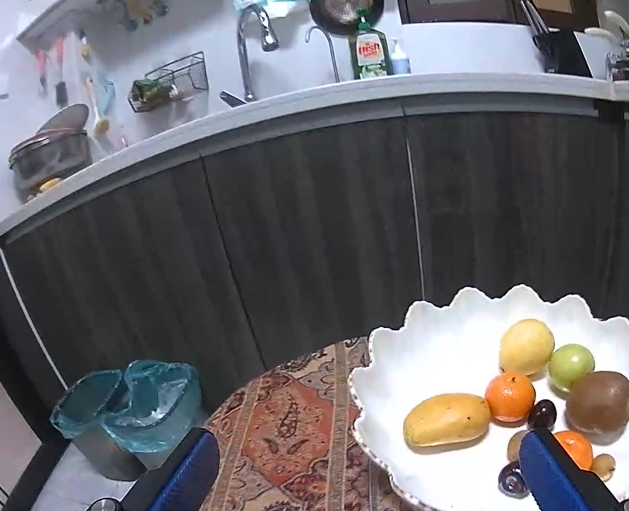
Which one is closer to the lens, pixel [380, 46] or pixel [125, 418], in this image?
pixel [125, 418]

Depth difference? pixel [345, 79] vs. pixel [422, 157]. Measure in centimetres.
41.3

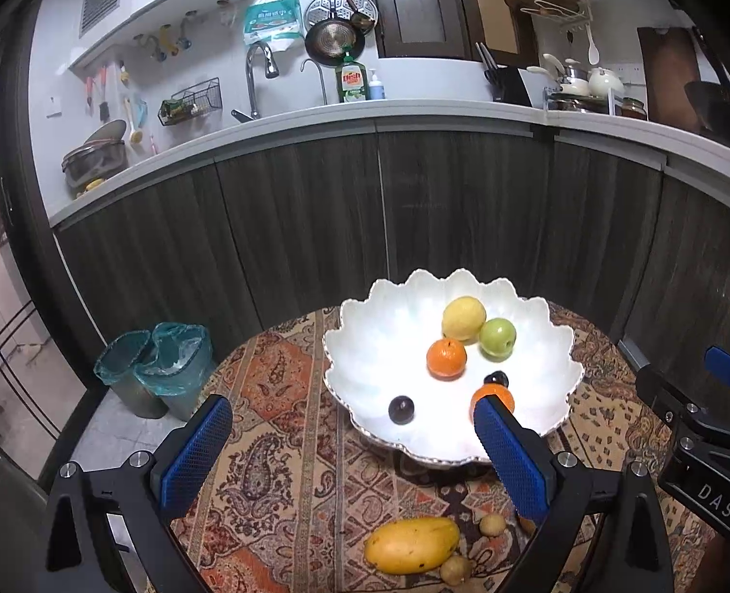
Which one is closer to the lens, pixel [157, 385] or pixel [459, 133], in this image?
pixel [459, 133]

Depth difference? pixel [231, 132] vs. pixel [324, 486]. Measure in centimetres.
33.5

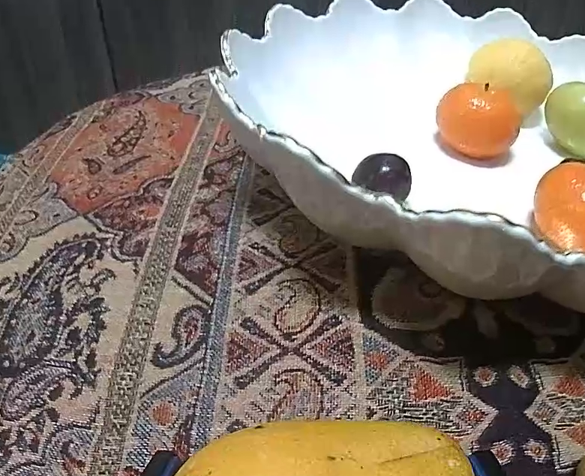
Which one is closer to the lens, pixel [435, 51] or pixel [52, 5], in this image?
pixel [435, 51]

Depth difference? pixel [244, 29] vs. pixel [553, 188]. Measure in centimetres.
47.7

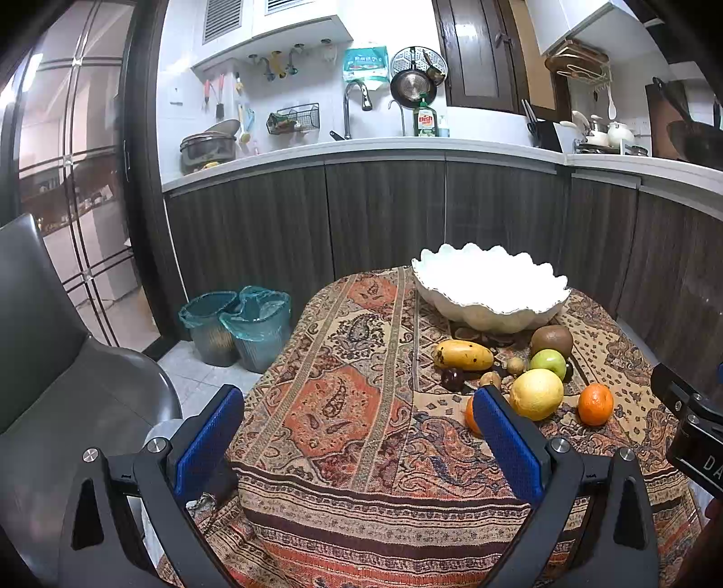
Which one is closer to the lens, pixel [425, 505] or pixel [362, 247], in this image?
pixel [425, 505]

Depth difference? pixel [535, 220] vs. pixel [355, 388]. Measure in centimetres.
46.8

